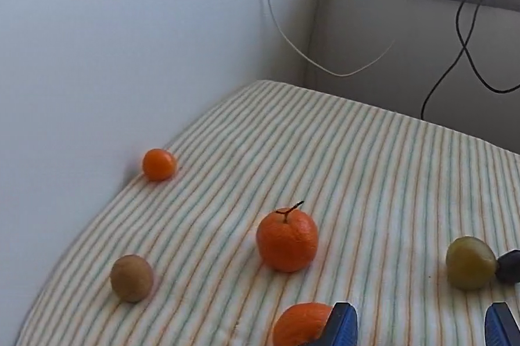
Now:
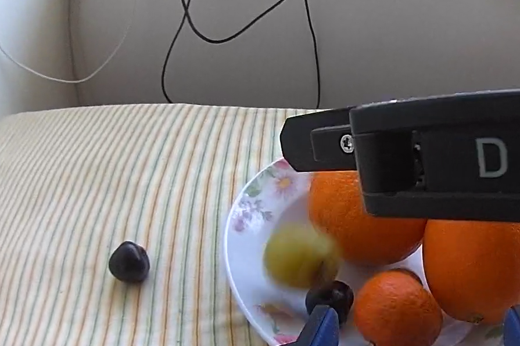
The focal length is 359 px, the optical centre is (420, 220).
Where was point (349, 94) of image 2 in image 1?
out of view
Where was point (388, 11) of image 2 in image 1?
out of view
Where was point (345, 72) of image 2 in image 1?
out of view
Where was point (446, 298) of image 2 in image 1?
out of view
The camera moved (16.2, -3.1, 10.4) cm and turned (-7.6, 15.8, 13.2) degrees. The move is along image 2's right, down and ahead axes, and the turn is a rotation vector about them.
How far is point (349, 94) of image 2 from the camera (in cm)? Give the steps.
In image 1: out of view, so can't triangulate
Depth ≈ 53.5 cm
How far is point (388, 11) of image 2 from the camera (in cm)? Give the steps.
In image 1: out of view, so can't triangulate
Depth ≈ 44.8 cm
